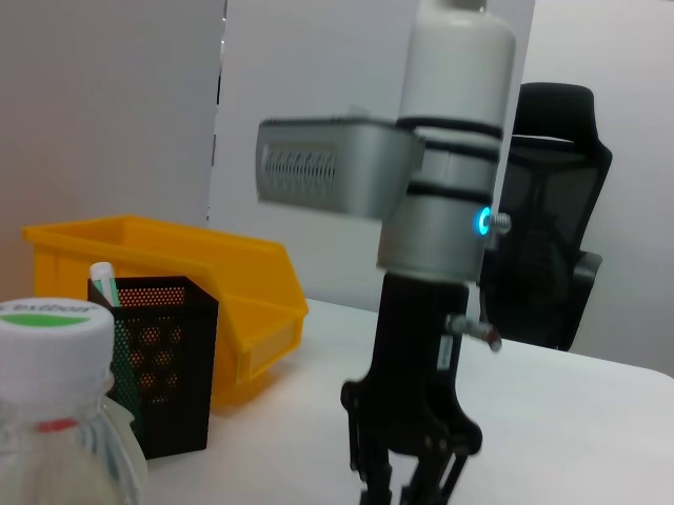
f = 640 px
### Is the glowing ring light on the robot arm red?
No, it's blue.

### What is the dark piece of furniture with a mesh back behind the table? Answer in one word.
Chair

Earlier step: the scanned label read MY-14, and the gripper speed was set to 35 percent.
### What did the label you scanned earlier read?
The label I scanned read MY-14.

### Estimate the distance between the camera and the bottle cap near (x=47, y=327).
15.4 centimeters

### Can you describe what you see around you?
A white and grey robot arm with a black gripper reaches down over a white table. To its left are an open plastic bin, a mesh holder and a capped clear container. A chair stands behind the table against pale walls or panels.

